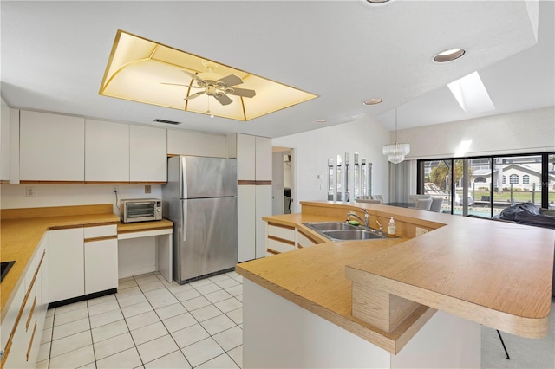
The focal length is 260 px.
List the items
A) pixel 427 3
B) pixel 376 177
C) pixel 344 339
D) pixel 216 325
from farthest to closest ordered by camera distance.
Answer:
pixel 376 177 → pixel 216 325 → pixel 427 3 → pixel 344 339

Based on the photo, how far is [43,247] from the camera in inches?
94.0

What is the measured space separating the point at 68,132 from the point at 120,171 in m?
0.69

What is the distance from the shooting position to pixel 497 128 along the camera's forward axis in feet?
20.1

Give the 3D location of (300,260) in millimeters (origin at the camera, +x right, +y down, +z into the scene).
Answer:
(135, 447, 1507)

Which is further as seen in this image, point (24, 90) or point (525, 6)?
point (24, 90)

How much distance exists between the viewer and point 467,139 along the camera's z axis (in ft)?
21.8

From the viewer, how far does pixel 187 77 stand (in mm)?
2836

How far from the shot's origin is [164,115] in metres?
3.05

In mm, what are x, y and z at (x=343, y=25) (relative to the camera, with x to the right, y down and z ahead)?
(338, -811, 1304)

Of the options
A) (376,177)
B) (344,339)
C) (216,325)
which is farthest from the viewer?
(376,177)

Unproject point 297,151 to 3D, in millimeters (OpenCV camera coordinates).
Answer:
(454, -744, 5703)

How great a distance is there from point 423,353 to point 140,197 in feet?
12.6

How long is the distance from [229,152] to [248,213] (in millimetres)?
1062

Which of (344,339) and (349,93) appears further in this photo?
(349,93)

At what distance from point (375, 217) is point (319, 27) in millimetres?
1853

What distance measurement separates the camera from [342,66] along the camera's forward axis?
1.76 m

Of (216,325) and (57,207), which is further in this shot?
(57,207)

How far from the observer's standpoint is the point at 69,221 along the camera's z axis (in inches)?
114

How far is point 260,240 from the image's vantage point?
172 inches

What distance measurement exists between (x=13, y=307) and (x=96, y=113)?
234 cm

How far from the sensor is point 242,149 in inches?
163

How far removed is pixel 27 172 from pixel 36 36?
2081 millimetres
